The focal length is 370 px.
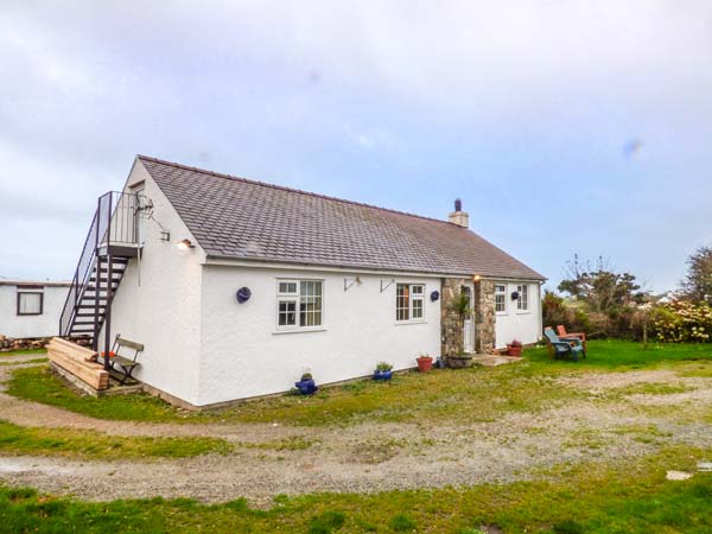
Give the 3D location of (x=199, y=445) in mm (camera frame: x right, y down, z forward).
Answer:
(-2502, 2863, 6012)

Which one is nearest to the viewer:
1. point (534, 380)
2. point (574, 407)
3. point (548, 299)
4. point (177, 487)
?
point (177, 487)

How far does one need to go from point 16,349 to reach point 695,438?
81.0 ft

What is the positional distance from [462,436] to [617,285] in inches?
897

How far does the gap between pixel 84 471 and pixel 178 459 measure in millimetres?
1137

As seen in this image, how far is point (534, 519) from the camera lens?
371cm

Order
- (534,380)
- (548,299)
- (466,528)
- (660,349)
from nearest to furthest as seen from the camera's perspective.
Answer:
(466,528) < (534,380) < (660,349) < (548,299)

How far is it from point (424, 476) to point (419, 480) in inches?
5.2

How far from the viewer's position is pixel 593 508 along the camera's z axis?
3883 mm

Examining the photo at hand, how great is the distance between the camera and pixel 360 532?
3521 millimetres

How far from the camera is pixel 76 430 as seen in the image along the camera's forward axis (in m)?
6.79

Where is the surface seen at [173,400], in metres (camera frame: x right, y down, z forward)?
(-4.17, 3.06, 8.59)

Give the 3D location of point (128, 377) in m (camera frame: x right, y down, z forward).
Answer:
(-6.07, 2.96, 10.01)

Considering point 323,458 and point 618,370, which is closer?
point 323,458

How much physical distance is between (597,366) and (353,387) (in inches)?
345

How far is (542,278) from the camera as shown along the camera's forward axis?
18.9 m

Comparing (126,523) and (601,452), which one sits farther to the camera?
(601,452)

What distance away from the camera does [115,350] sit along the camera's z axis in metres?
11.6

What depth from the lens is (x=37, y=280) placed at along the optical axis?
1958 centimetres

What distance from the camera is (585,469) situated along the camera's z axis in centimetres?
496

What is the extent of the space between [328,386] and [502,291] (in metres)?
10.2

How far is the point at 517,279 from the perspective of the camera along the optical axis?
17.5 metres

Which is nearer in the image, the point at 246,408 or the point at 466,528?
the point at 466,528
